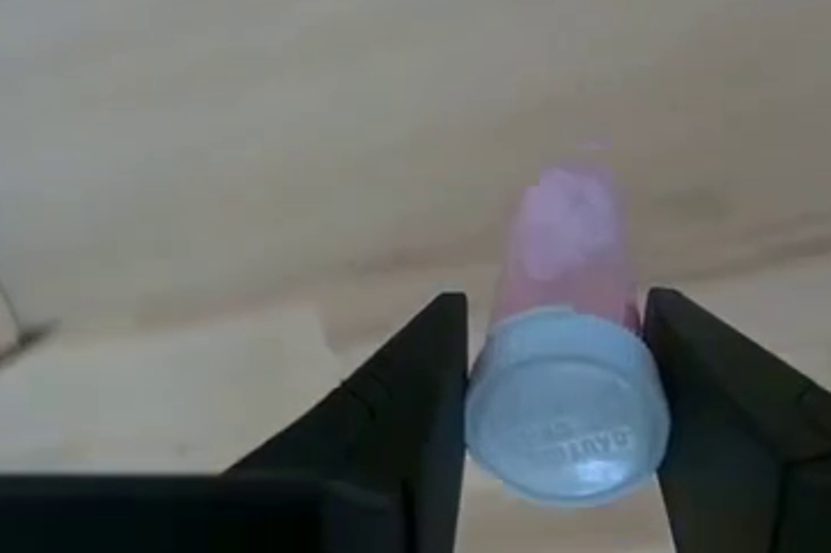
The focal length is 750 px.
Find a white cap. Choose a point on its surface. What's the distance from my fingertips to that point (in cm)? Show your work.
Where the fingertips would meet: at (547, 326), depth ≈ 10.9 cm
White cap: at (565, 398), depth ≈ 8.6 cm
Ahead = object depth − fingertip depth = 8.6 − 10.9 = -2.3 cm
Right of the fingertips ≈ 0.0 cm
Down from the fingertips ≈ 0.4 cm
Distance = √(ahead² + right² + down²) = √((-2.3)² + 0.0² + 0.4²) = 2.3 cm
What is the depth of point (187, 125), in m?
0.213
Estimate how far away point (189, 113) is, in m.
0.212
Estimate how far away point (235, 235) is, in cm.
22.8
